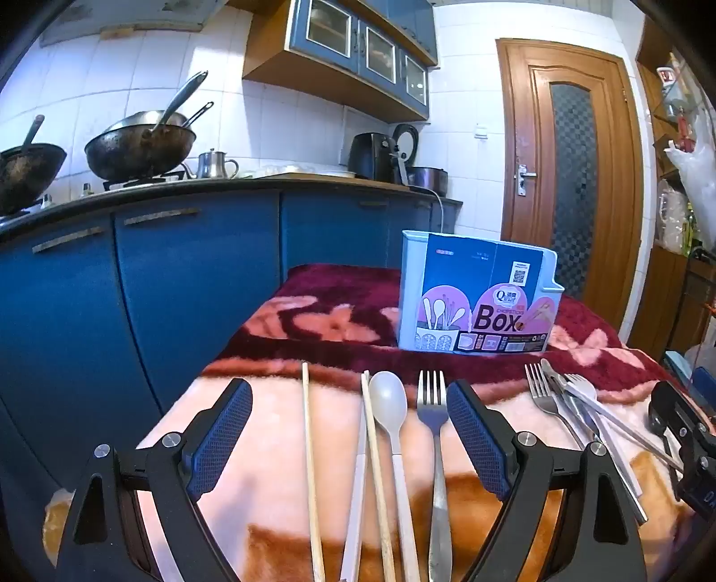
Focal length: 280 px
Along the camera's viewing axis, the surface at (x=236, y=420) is 9.1 centimetres out.
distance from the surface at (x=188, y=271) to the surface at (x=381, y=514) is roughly 52.7 centimetres
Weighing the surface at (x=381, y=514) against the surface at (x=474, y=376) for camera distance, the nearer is the surface at (x=381, y=514).
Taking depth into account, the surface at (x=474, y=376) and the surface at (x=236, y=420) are 20.3 centimetres apart.
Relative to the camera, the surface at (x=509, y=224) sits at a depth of 131.2 centimetres.
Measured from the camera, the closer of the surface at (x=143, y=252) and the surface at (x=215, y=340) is the surface at (x=143, y=252).
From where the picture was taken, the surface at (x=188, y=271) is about 47.6 centimetres away.
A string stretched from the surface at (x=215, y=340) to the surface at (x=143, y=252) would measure 25.8 centimetres.
